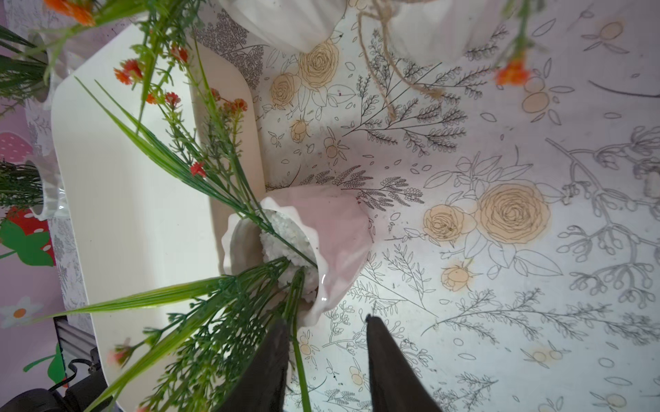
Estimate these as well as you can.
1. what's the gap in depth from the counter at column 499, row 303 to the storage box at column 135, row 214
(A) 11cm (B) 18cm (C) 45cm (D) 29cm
B
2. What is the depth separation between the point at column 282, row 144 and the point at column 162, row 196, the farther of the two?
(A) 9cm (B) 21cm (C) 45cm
A
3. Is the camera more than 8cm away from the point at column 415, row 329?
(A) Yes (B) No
A
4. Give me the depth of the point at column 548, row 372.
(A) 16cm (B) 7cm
A
